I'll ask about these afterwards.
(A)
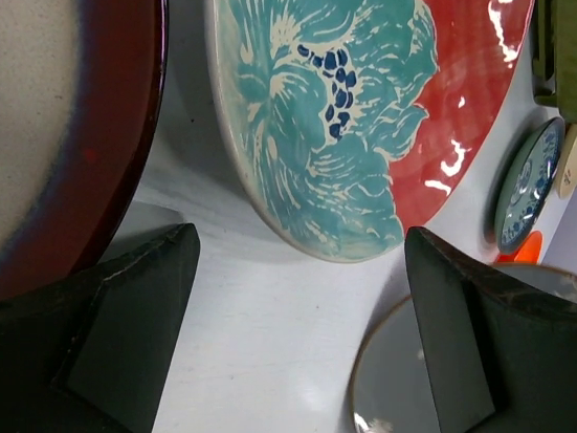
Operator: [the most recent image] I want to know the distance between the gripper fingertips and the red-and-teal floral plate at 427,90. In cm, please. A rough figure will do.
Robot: roughly 12 cm
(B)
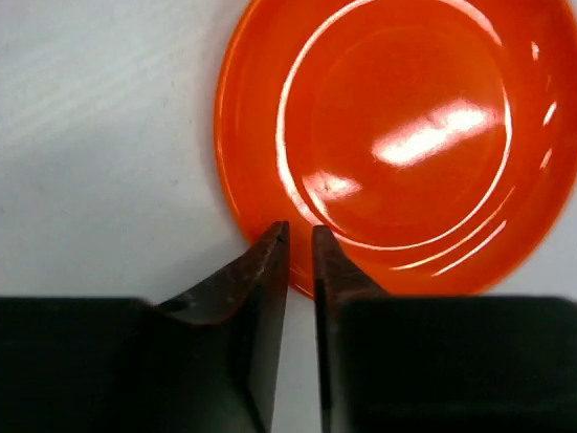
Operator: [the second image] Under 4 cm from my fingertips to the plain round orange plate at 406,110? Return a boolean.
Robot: false
